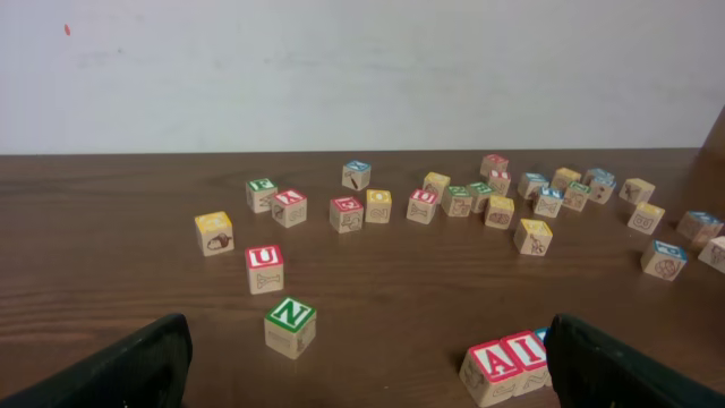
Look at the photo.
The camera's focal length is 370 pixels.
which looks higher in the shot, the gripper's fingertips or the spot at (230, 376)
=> The gripper's fingertips.
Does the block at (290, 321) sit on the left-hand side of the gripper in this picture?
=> Yes.
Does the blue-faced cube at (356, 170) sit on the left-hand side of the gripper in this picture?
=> Yes.
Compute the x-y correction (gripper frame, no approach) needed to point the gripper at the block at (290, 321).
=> 5.5cm left; 12.5cm down.
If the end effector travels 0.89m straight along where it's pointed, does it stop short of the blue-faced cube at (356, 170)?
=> No.
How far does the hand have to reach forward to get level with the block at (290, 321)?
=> 13.5cm.
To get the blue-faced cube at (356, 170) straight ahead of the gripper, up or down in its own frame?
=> Down.
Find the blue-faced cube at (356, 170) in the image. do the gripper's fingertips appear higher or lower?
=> Lower.
